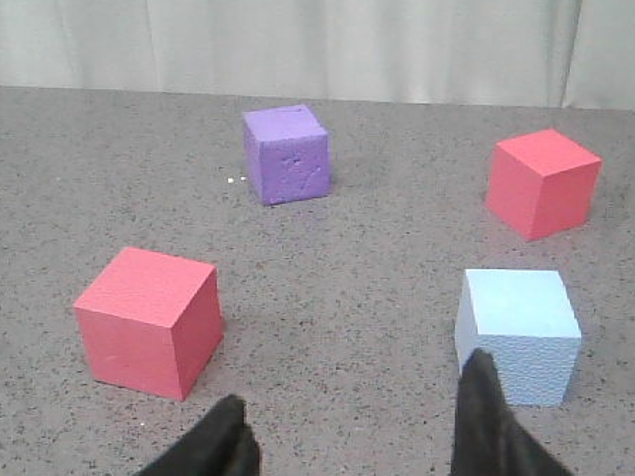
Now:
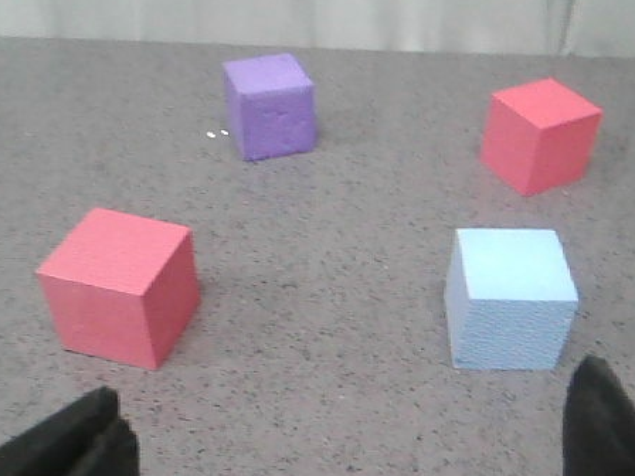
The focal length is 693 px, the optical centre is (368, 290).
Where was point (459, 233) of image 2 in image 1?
[467, 273]
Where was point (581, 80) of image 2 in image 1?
[582, 131]
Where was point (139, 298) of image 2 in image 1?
[169, 330]
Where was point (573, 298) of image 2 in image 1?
[576, 335]
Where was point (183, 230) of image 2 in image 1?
[209, 267]
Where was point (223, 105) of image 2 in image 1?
[242, 153]
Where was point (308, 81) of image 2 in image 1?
[322, 130]
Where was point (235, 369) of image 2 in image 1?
[257, 401]
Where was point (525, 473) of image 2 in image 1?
out of view
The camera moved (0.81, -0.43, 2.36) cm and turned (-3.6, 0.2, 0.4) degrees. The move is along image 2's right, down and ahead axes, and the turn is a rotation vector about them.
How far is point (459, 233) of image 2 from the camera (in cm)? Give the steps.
Same point in image 1: (467, 273)
Lens distortion: small
Corrected for the turn = (467, 273) rotated by (3.6, -0.2, -0.4) degrees = (465, 229)
Disparity in x = 465 − 459 = 6 px, too small to triangulate
Depth by eye ≈ 41.0 cm
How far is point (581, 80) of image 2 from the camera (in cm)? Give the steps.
Same point in image 1: (582, 131)
Lens distortion: small
Corrected for the turn = (582, 131) rotated by (3.6, -0.2, -0.4) degrees = (582, 83)
Disparity in y = 83 − 80 = 3 px, too small to triangulate
Depth by eye ≈ 69.2 cm
